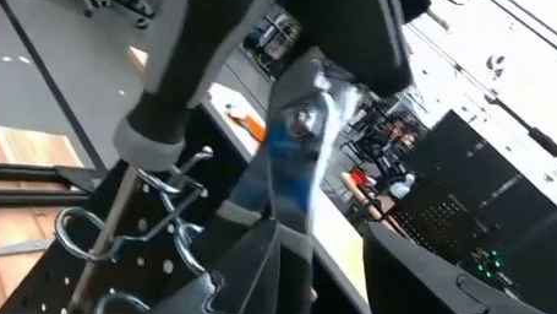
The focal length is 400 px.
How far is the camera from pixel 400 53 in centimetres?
12.1

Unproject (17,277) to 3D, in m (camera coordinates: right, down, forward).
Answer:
(-0.343, 0.159, 0.517)

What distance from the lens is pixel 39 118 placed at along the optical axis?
203.5 centimetres

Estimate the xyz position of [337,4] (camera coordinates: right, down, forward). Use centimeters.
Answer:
(1.8, -4.7, 12.3)

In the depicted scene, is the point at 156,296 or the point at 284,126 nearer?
the point at 284,126

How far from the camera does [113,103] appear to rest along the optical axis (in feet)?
8.667

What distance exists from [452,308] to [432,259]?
0.063 ft

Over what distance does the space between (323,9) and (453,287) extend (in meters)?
0.091

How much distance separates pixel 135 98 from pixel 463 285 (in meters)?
3.080

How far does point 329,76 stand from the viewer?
0.418ft

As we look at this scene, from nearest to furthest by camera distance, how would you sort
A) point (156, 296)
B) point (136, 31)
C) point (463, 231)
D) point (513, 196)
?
point (156, 296) → point (463, 231) → point (513, 196) → point (136, 31)

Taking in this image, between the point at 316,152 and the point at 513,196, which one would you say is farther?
the point at 513,196

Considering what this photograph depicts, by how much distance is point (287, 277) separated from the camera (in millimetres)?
116

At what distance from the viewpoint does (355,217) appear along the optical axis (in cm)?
251.8

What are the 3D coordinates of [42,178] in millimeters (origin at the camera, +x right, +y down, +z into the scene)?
(-394, 36, 660)

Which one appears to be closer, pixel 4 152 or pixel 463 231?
pixel 4 152

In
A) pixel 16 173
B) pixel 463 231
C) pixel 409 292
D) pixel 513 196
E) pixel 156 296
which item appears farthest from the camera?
pixel 513 196

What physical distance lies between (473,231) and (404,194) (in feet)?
1.376

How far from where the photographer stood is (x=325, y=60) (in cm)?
12.8

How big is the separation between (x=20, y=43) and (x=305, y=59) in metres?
2.856

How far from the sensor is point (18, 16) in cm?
262.8

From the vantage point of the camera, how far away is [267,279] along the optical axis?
8.4cm

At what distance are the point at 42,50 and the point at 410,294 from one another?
116.19 inches
